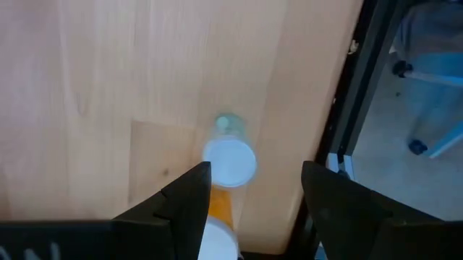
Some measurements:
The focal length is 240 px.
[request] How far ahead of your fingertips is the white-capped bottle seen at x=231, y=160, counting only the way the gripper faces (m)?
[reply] 0.010 metres ahead.
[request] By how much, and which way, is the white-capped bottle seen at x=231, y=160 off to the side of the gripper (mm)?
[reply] 11 millimetres left or so.
